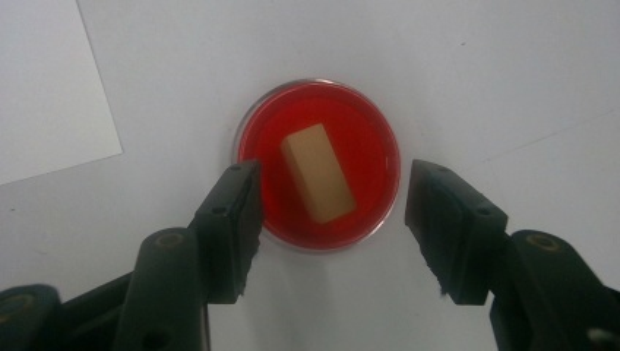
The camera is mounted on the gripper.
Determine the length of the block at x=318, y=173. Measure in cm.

Around 3.6 cm, longest side.

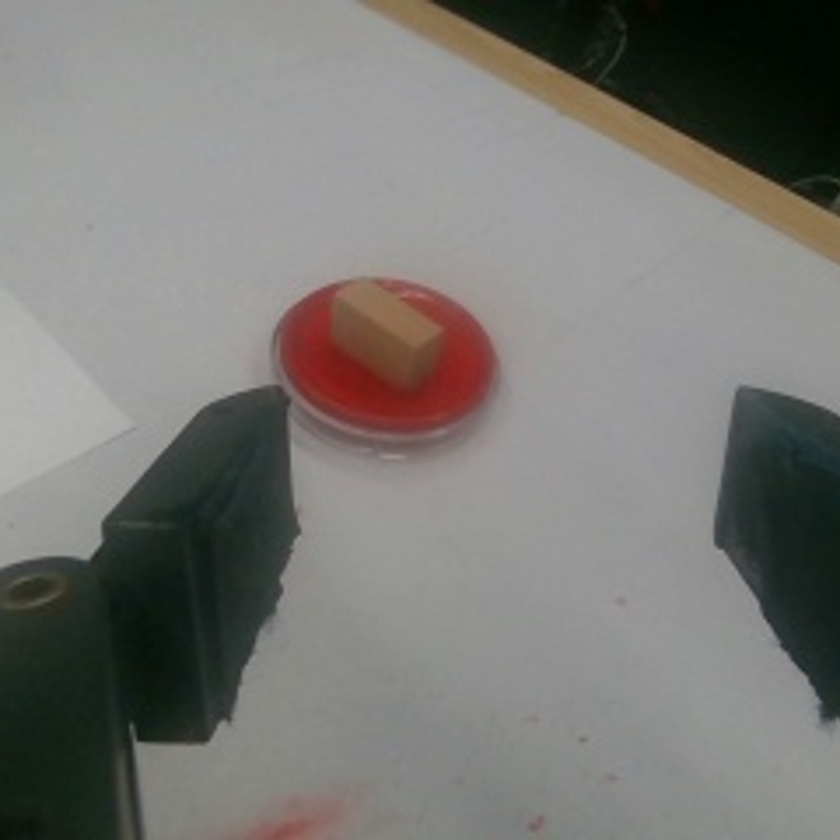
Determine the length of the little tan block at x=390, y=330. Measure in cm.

Around 3.9 cm, longest side.

